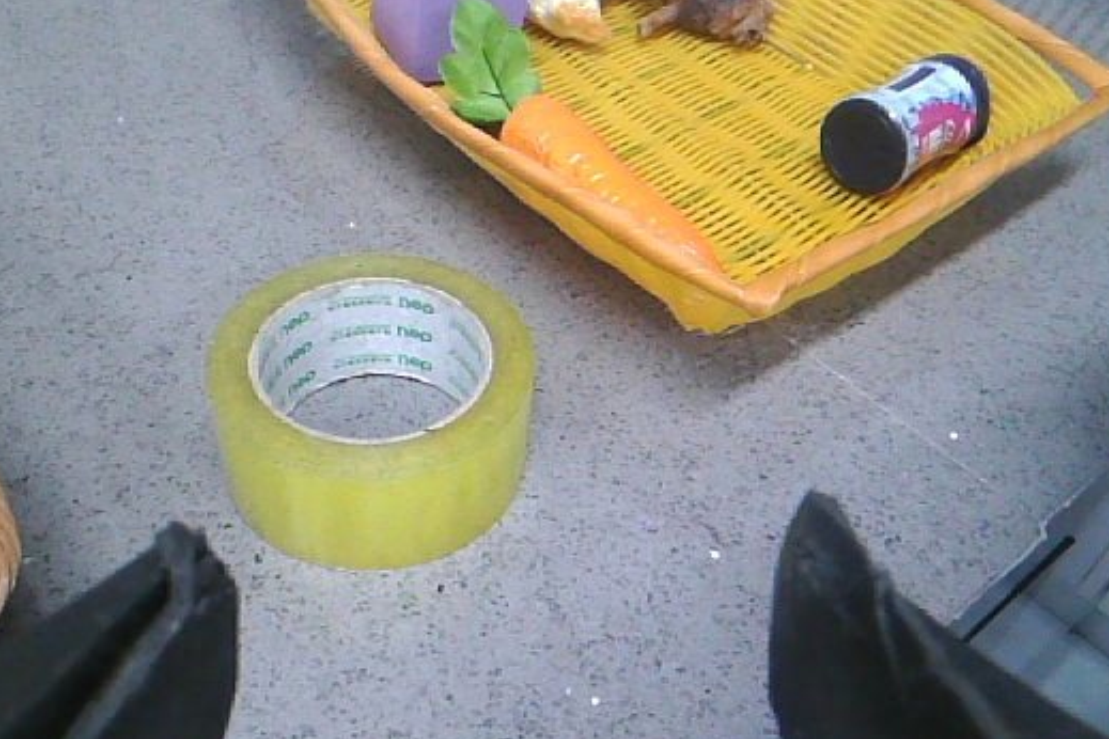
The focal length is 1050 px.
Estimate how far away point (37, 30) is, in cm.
58.8
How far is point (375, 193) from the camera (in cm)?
49.9
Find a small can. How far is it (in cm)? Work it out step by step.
Position in the image: (904, 122)
Opposite edges: (826, 166), (987, 83)
Span in pixels = √((987 − 826)² + (166 − 83)²) = 181 px
Actual span ≈ 8.7 cm
Depth = focal length × actual span / span in pixels = 1050 × 8.7 / 181 = 50.5 cm
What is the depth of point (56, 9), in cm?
60.7
